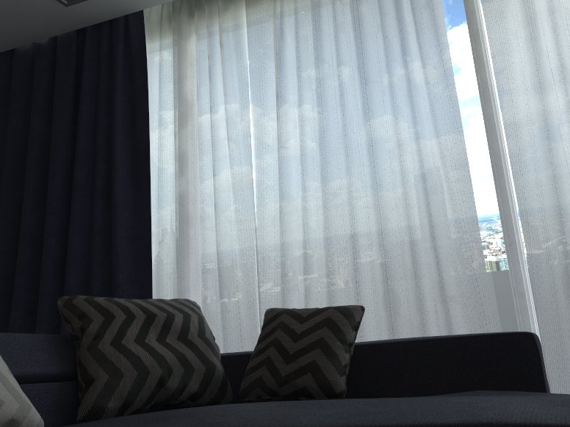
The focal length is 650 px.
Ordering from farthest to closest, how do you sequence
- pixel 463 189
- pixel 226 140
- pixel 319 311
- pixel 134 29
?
pixel 134 29 > pixel 226 140 > pixel 463 189 > pixel 319 311

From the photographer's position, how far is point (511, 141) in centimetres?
288

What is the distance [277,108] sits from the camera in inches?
134

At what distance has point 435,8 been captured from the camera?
10.5 feet

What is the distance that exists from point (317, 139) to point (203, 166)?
0.67 m

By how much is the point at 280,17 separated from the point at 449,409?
2521 millimetres

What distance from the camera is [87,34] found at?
3.98 meters

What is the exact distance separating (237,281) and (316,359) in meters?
1.20

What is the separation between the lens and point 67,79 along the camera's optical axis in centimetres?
398

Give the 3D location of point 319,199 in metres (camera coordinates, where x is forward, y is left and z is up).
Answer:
(3.31, -0.17, 0.07)

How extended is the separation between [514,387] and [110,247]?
234cm

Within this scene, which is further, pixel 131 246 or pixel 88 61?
pixel 88 61

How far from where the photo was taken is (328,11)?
3487mm

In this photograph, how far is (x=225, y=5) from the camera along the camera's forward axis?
12.3ft

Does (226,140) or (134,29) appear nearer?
(226,140)

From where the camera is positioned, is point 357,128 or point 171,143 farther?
point 171,143

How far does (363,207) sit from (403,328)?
0.61m

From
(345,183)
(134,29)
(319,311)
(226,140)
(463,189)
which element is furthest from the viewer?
(134,29)

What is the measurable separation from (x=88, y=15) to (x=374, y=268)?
7.56 feet

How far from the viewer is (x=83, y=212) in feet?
12.3

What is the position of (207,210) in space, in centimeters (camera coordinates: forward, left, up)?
(352, 42, 2)

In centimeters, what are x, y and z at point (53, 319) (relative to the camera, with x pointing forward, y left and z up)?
(369, 128, -58)

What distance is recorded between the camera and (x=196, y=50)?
3.73 meters
